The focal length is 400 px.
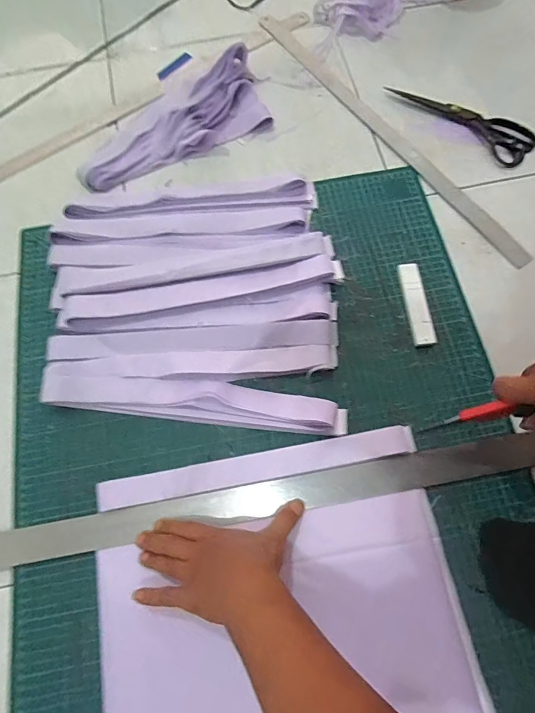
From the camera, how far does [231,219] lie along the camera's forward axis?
1.875 feet

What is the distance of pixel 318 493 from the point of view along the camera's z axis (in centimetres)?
46.3

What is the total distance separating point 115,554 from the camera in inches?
17.53

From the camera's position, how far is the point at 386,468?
18.41 inches

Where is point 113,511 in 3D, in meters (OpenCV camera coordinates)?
(-0.175, 0.177, 0.453)

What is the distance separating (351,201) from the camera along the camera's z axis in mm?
591

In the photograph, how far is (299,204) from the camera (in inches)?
22.80

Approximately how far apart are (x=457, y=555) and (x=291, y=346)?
0.304m

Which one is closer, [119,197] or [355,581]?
[355,581]

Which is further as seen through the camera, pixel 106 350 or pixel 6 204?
pixel 6 204

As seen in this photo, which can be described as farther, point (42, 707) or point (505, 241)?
point (505, 241)

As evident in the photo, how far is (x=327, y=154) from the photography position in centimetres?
62.3

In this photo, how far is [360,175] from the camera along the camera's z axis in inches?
23.82

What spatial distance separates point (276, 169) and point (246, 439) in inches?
16.12

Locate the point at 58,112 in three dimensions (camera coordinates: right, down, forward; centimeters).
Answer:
(-34.4, -40.1, 65.4)

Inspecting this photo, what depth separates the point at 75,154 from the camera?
2.024 ft

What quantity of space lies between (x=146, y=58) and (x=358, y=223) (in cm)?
47.8

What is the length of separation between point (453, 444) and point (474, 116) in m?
0.517

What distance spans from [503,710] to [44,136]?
0.958 meters

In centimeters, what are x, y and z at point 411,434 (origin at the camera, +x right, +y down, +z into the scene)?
(17.3, 9.4, 47.8)

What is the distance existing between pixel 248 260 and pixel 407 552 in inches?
15.86
